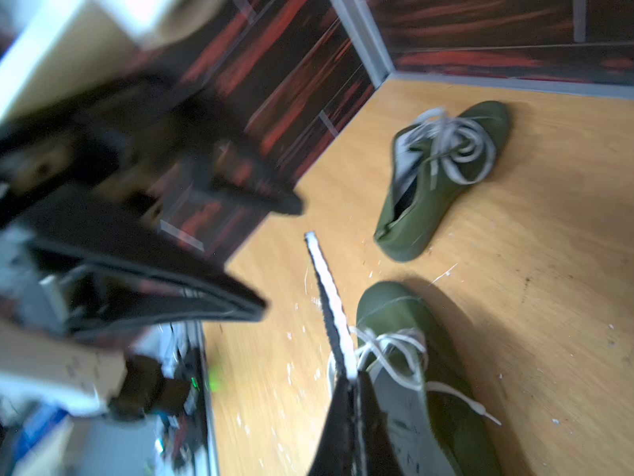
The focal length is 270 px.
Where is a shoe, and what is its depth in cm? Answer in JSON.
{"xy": [445, 151], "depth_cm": 32.5}
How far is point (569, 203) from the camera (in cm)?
29.4
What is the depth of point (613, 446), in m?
0.20
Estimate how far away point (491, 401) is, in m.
0.25
